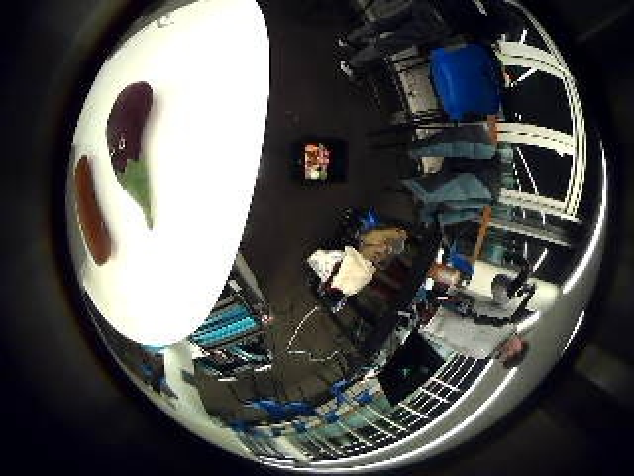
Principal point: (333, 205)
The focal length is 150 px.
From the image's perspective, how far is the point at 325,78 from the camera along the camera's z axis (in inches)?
40.73

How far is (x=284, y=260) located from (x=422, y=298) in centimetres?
100.8

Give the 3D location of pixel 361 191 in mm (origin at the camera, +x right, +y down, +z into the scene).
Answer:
(245, -91, 1405)

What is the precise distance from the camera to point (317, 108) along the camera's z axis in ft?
3.43

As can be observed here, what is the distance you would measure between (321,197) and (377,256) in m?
0.61

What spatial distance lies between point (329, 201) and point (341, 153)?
0.41 metres

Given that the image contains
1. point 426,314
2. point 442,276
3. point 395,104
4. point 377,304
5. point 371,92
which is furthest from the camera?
point 377,304

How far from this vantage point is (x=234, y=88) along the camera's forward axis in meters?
0.17

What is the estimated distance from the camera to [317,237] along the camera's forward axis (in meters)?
1.20

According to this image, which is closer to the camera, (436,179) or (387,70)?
(436,179)

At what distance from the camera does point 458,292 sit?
0.71m

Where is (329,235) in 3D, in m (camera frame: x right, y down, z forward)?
(-0.053, 0.296, 1.266)

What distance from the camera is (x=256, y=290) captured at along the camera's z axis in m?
0.71

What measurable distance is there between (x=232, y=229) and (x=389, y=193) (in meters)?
1.65

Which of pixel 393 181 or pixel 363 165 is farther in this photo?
pixel 393 181

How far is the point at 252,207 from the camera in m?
0.90

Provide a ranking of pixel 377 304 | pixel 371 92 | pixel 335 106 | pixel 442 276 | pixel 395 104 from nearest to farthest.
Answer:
1. pixel 442 276
2. pixel 335 106
3. pixel 371 92
4. pixel 395 104
5. pixel 377 304

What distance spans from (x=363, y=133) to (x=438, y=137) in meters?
0.70

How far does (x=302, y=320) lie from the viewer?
124.2 centimetres

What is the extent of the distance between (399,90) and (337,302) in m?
2.39

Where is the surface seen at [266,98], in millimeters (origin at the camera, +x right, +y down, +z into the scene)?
(-118, -174, 205)

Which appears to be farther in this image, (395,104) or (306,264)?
(395,104)

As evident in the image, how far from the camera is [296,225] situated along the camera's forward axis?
1.08 m
